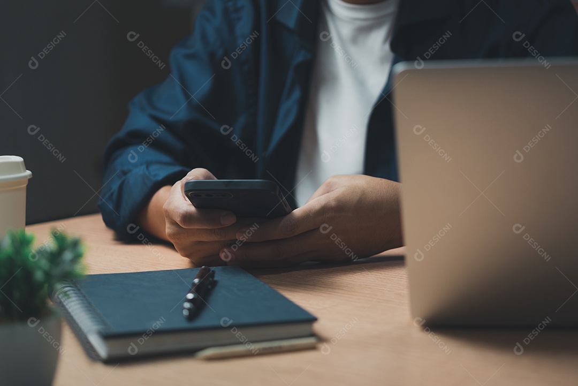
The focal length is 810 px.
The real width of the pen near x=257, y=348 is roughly 0.4 inches.
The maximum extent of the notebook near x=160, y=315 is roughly 8.8 inches.
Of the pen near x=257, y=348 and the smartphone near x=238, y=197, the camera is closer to the pen.
